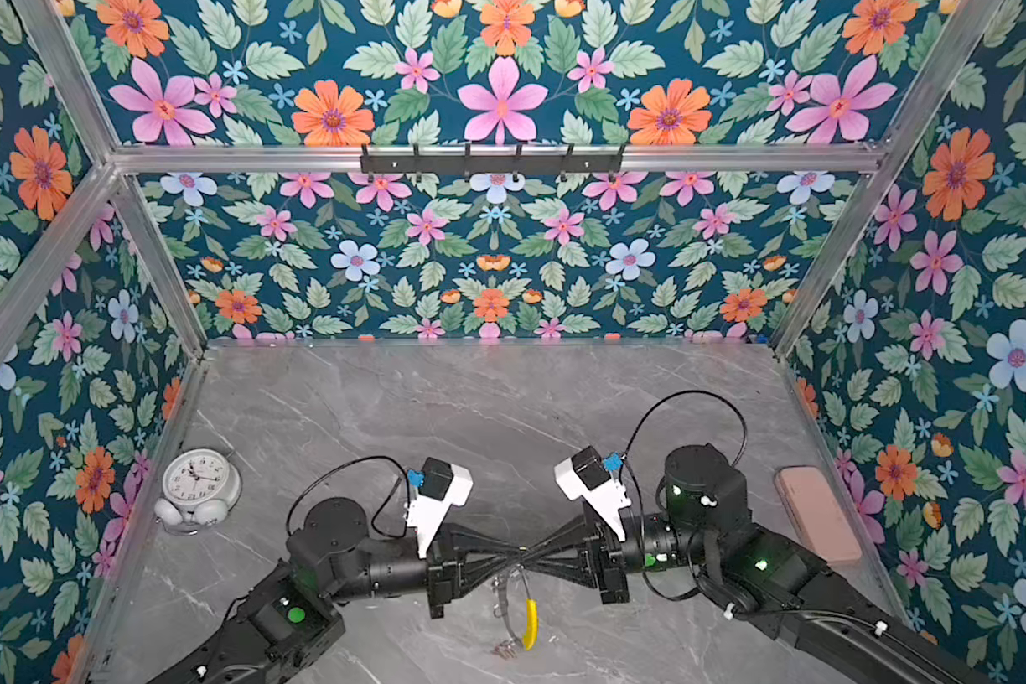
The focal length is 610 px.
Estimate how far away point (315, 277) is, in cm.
115.3
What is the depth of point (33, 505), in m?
0.829
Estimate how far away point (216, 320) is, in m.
1.239
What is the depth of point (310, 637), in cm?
56.1
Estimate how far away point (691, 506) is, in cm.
57.0
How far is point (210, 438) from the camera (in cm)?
109.6
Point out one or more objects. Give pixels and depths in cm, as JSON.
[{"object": "white alarm clock", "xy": [199, 485], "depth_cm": 97.7}, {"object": "black hook rail", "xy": [579, 162], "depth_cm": 93.7}]
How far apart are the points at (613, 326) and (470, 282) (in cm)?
31.2
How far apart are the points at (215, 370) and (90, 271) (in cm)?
31.8
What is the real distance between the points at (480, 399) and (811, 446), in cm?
61.4
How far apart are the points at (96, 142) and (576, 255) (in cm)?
78.7
